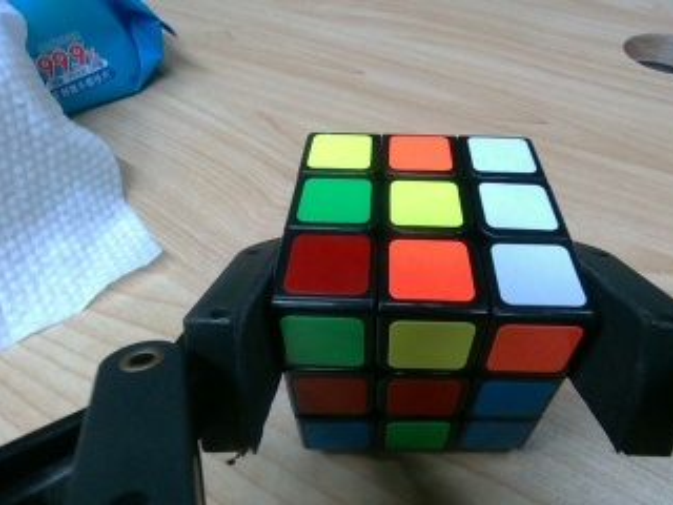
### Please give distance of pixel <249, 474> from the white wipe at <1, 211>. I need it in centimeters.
Estimated: 12.1 centimeters.

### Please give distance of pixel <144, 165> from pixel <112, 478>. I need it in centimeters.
Estimated: 18.0 centimeters.

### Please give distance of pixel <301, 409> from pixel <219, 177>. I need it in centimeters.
Estimated: 12.9 centimeters.

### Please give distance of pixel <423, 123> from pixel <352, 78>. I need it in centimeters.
Estimated: 5.5 centimeters.

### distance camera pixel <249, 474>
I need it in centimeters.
I'd estimate 11.6 centimeters.

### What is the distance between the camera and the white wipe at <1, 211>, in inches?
Roughly 6.3 inches from the viewpoint.

